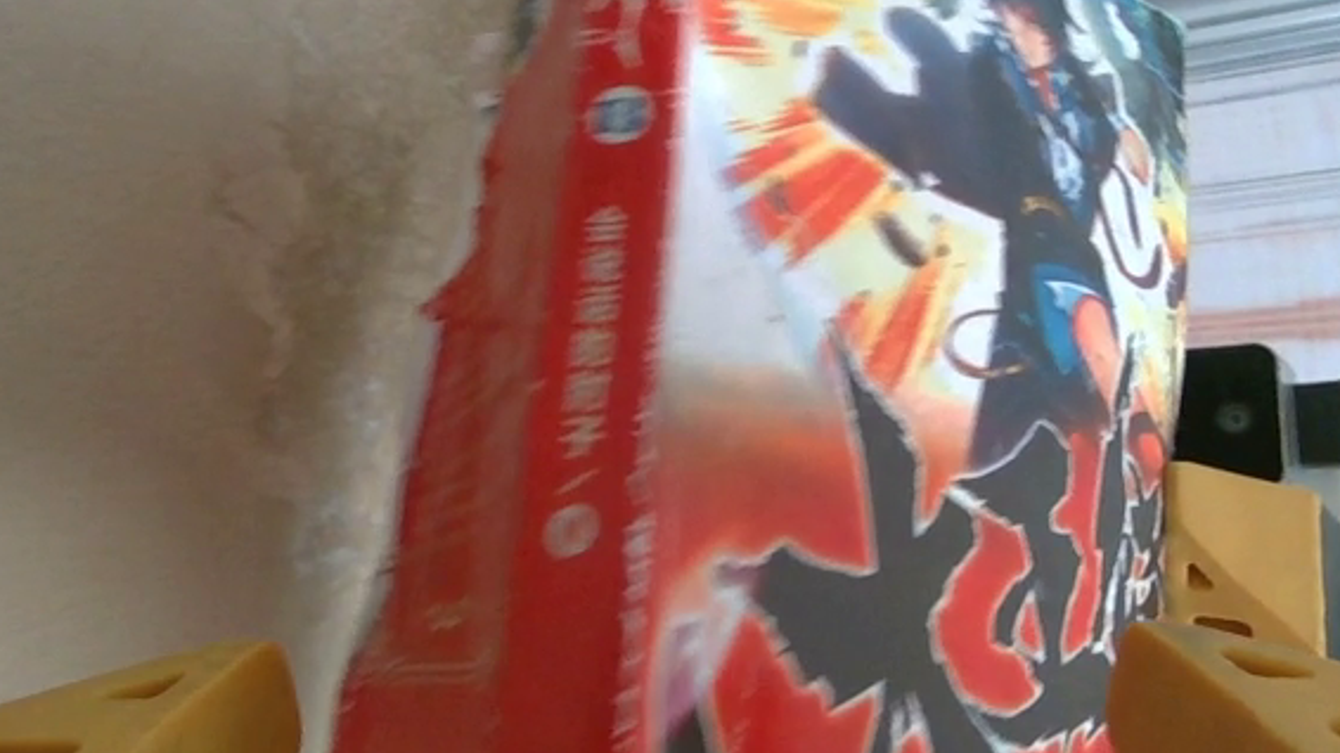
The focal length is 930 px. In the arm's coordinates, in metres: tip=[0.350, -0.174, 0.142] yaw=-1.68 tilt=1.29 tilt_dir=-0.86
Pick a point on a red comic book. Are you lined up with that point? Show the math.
Red comic book: pixel (770, 574)
Spot straight below the gripper: (688, 669)
Gap right in the picture ≈ 0.012 m
Gap up in the picture ≈ 0.010 m
Picture right, in the arm's axes = (cos(yaw), sin(yaw)) = (cos(-1.68), sin(-1.68)) = (-0.109, -0.994)
Picture up, in the arm's axes = (-sin(yaw), cos(yaw)) = (0.994, -0.109)
Move = gap right * picture right + gap up * picture up = 0.012 * (-0.109, -0.994) + 0.010 * (0.994, -0.109) = (0.009, -0.013) m
Goal = tip + move = (0.350, -0.174) + (0.009, -0.013) = (0.359, -0.187) m
Distance to move = sqrt(0.009^2 + (-0.013)^2) = 0.016 m
Lined up (within 0.02 m)? 0.016 < 0.02, so yes
